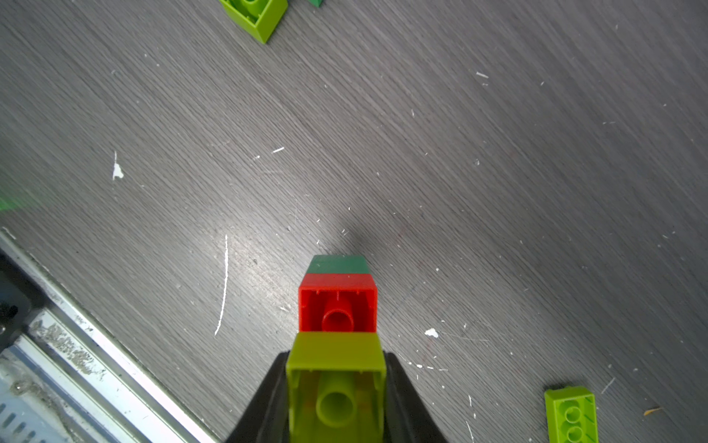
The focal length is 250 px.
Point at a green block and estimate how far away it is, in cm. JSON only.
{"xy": [335, 366], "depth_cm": 7.6}
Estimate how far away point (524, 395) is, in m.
0.21
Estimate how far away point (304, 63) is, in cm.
18.6
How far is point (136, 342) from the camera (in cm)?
20.7
